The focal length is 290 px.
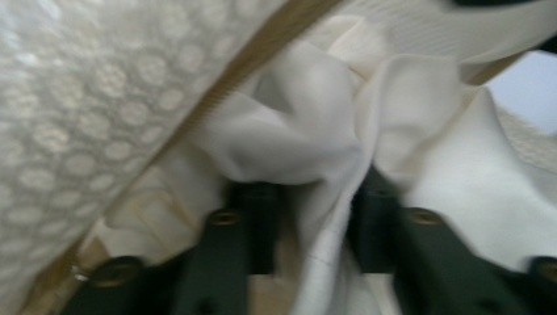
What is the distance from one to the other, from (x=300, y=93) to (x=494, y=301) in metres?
0.066

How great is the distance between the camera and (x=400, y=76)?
5.29 inches

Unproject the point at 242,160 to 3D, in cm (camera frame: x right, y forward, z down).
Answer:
(-1.1, 8.5, 0.1)

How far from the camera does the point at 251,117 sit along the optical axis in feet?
0.266

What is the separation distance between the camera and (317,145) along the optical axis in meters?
0.085

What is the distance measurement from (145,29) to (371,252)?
74mm

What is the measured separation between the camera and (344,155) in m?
0.088

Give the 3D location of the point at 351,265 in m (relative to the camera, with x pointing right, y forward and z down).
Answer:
(0.021, 0.081, 0.031)

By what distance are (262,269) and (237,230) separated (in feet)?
0.069

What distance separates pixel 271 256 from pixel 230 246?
0.89 inches

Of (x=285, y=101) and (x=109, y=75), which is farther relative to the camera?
(x=285, y=101)

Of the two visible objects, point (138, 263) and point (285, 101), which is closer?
point (138, 263)

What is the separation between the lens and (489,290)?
4.9cm

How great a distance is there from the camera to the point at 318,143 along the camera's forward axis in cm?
8.5

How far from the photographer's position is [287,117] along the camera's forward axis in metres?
0.086

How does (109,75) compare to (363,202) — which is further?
(363,202)

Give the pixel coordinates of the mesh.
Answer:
[99,99]

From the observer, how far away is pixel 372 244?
0.248 feet
